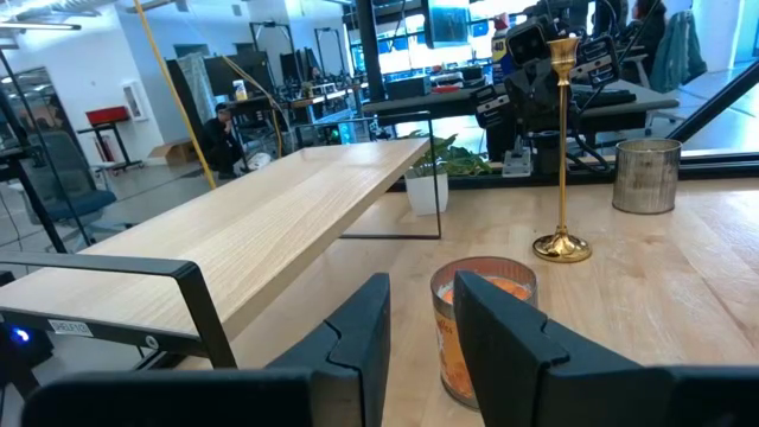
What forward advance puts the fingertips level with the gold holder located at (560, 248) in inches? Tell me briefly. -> About 12.4 in along the axis.
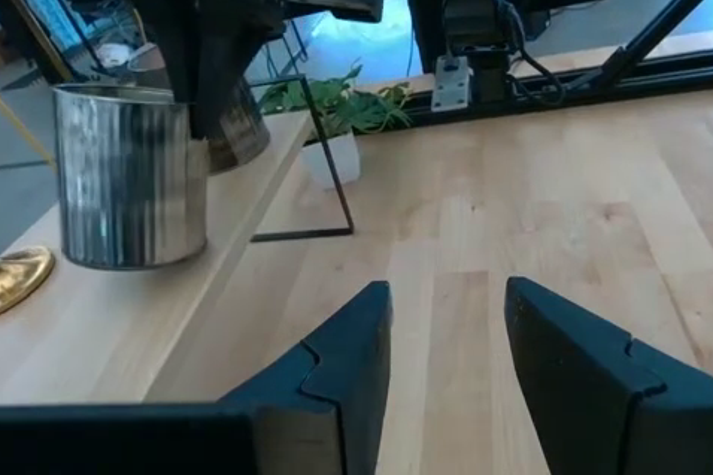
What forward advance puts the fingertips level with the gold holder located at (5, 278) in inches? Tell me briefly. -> About 6.6 in along the axis.
